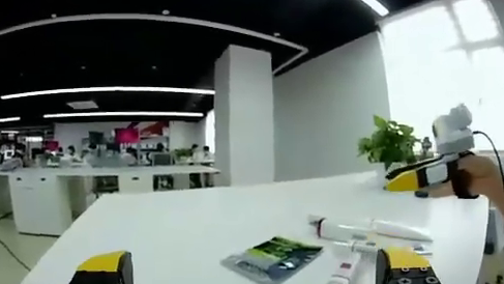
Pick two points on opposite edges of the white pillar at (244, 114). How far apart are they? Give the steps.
Actual size ≈ 85.8 cm
Edges: (215, 115), (272, 114)
Size in the image = sqrt((272 - 215)^2 + (115 - 114)^2) = 57 px
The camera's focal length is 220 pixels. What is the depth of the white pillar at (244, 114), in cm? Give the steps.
Depth = focal length * actual size / size in the image = 220 * 85.8 / 57 = 331.2 cm
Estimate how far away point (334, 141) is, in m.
3.047
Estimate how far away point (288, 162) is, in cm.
407.2
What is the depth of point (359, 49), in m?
2.504
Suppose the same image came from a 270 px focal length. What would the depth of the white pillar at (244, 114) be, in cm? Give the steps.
Depth = focal length * actual size / size in the image = 270 * 85.8 / 57 = 406.4 cm
